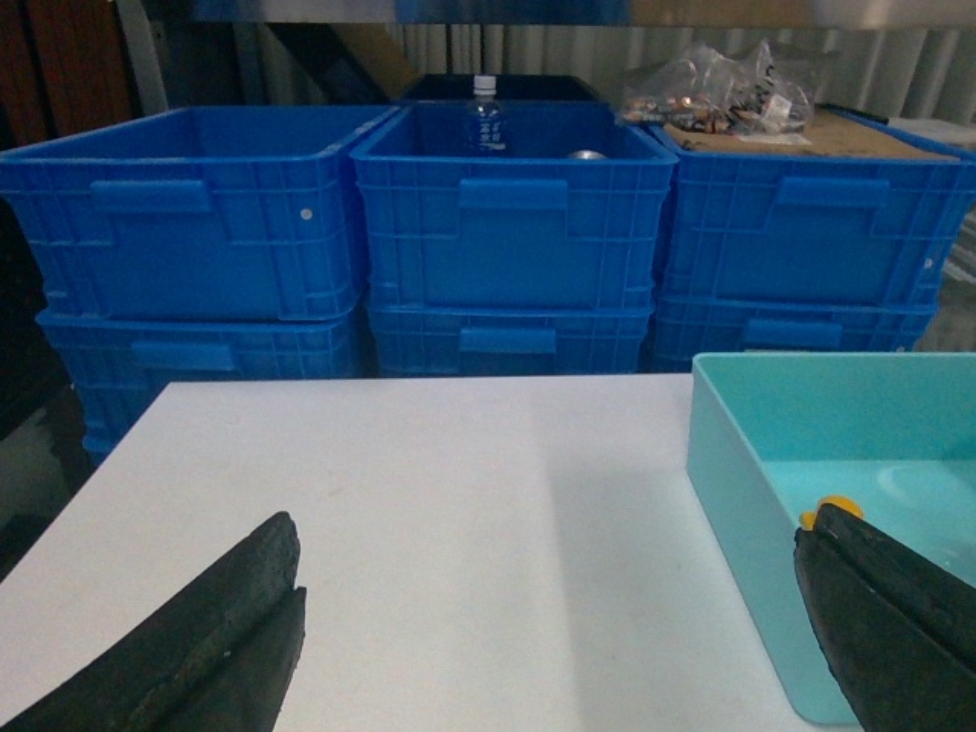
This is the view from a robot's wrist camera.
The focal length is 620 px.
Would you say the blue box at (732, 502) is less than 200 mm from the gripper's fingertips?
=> no
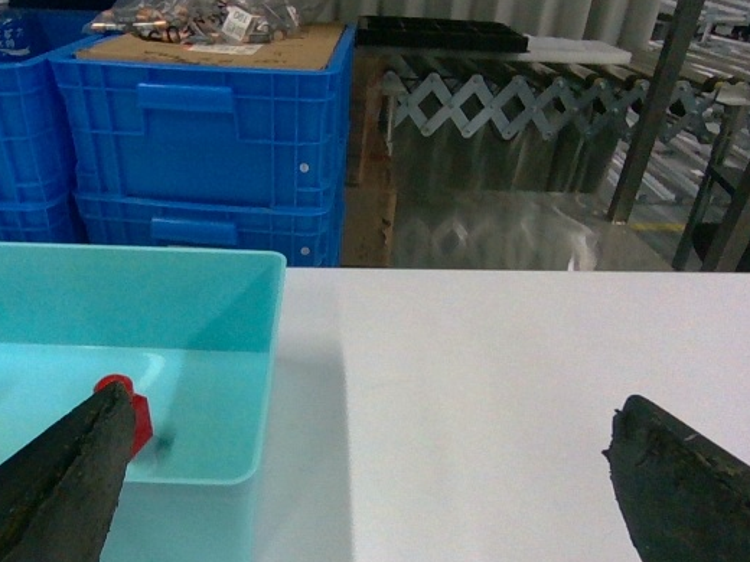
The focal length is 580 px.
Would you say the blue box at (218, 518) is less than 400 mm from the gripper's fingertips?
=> yes
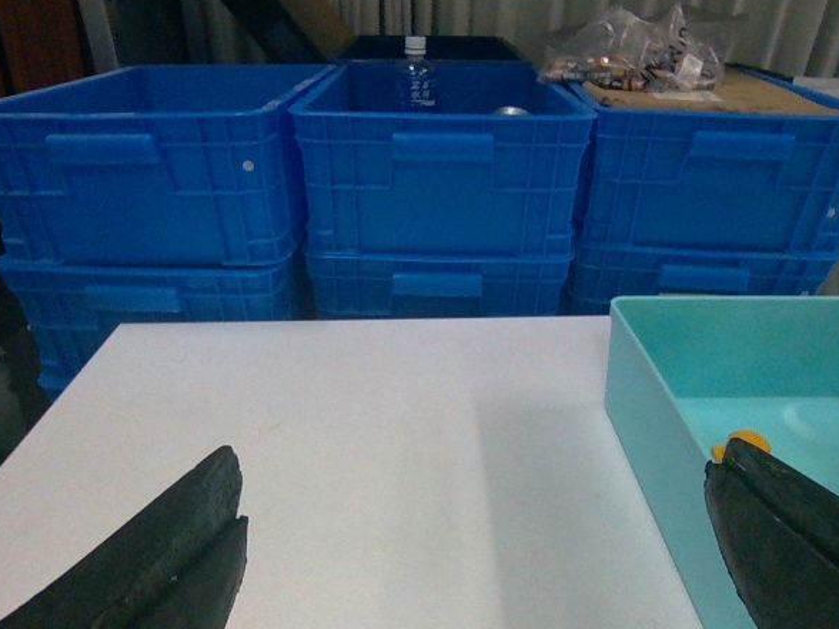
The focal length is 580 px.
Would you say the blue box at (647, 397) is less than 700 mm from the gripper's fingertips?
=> yes
